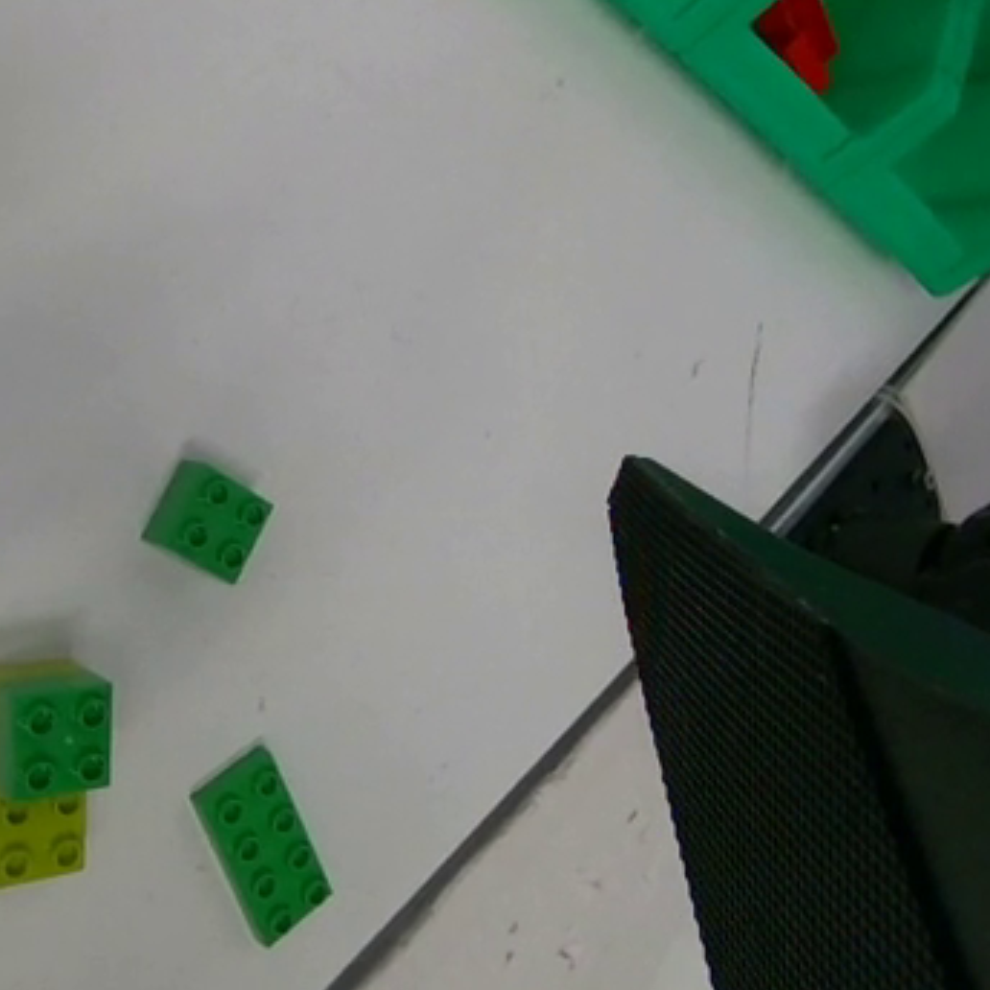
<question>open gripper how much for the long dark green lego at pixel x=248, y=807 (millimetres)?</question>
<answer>~32 mm.</answer>
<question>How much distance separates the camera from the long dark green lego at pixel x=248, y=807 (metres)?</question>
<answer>~0.399 m.</answer>
